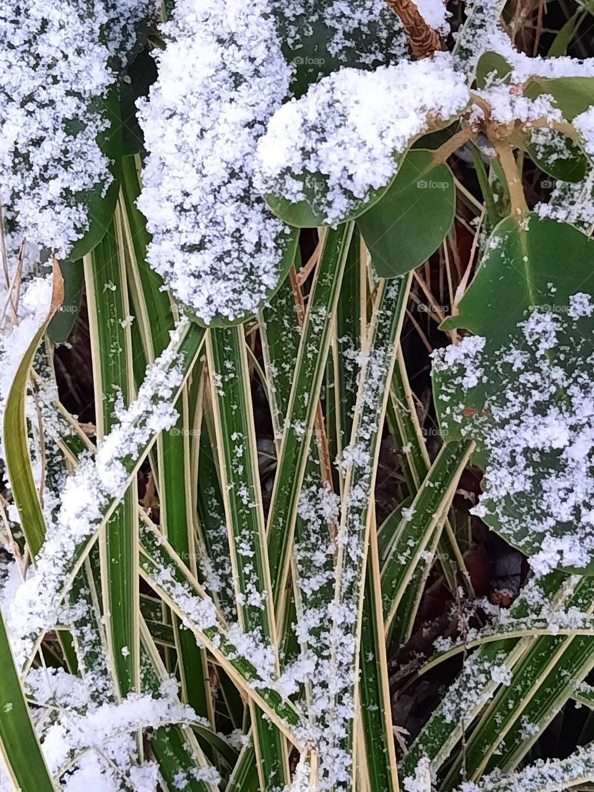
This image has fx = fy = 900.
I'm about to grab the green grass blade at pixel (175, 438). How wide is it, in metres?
roughly 0.014 metres
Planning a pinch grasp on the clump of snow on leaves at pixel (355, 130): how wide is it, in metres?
roughly 0.043 metres
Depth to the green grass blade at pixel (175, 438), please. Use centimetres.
roughly 40.9 centimetres
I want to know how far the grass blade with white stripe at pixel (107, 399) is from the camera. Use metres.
roughly 0.388 metres
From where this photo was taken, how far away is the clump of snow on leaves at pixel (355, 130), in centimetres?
roughly 31.5 centimetres
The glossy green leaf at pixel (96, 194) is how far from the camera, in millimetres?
roughly 360 millimetres
